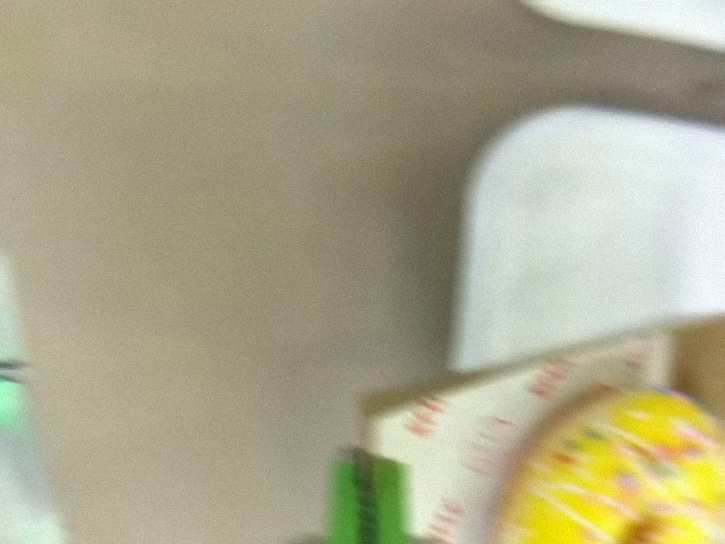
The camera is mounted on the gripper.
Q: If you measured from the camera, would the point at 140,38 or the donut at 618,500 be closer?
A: The donut at 618,500.
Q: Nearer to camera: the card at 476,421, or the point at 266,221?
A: The card at 476,421.
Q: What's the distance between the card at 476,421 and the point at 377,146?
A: 6.1 in.
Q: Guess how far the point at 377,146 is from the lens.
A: 11.4 in.
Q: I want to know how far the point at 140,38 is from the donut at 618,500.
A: 10.7 in.
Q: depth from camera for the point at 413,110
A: 11.1 in.
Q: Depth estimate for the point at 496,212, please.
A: 10.6 in.
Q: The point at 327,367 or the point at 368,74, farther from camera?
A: The point at 327,367.
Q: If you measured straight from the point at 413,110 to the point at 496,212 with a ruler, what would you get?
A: 2.3 in.
